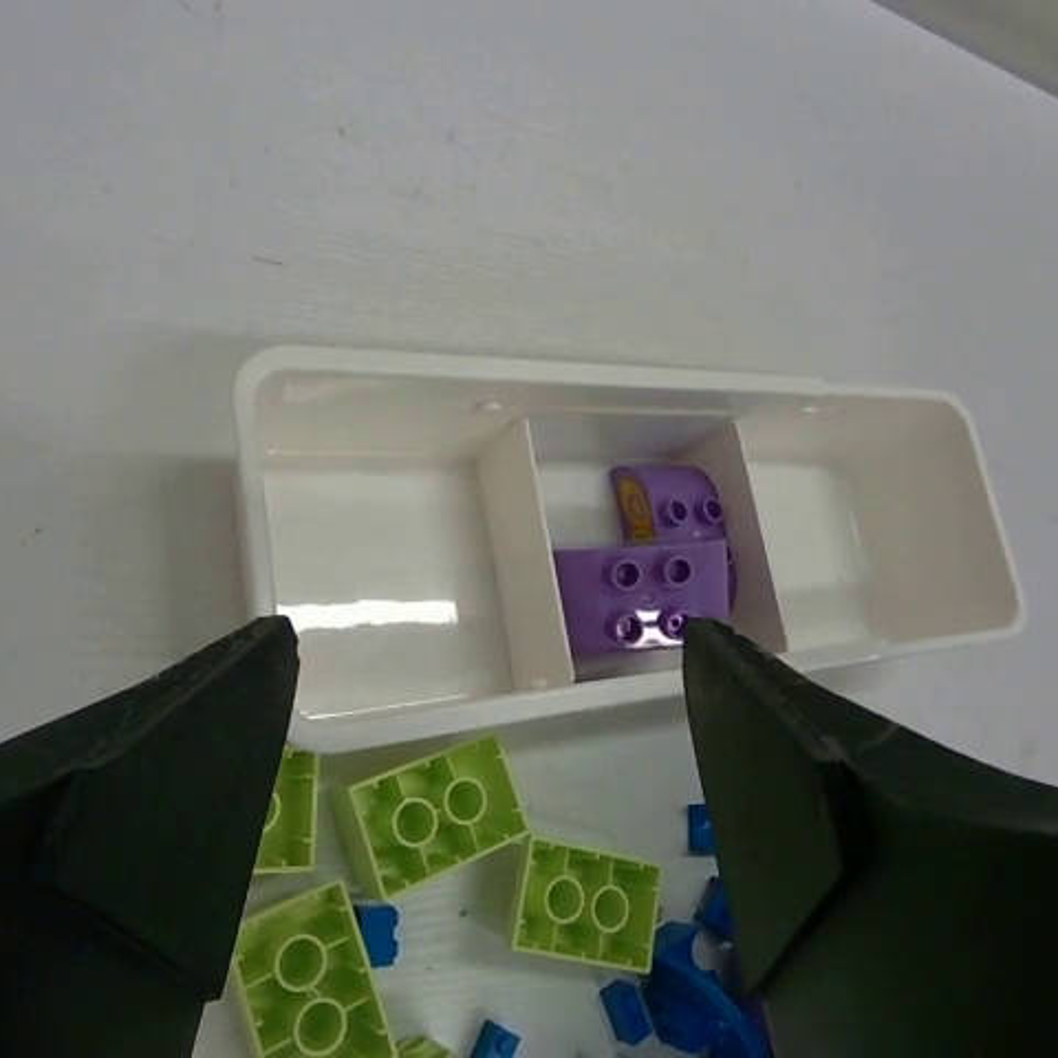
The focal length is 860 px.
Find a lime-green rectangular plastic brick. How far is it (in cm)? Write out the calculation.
Location: (437, 814)
Edges: (348, 850), (513, 787)
Apparent span = √((513 − 348)² + (850 − 787)²) = 177 px
Actual span ≈ 4.9 cm
Distance from the camera = focal length × actual span ÷ apparent span = 860 × 4.9 ÷ 177 = 23.8 cm
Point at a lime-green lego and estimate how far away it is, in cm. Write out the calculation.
Location: (585, 904)
Edges: (577, 959), (597, 851)
Apparent span = √((597 − 577)² + (959 − 851)²) = 110 px
Actual span ≈ 3.1 cm
Distance from the camera = focal length × actual span ÷ apparent span = 860 × 3.1 ÷ 110 = 24.2 cm
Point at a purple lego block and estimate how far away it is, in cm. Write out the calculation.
Location: (633, 594)
Edges: (640, 546), (646, 647)
Apparent span = √((646 − 640)² + (647 − 546)²) = 101 px
Actual span ≈ 3.0 cm
Distance from the camera = focal length × actual span ÷ apparent span = 860 × 3.0 ÷ 101 = 25.5 cm
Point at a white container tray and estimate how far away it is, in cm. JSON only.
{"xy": [413, 486], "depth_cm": 28.4}
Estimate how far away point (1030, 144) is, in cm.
56.7
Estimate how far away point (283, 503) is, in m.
0.262
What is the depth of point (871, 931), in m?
0.071
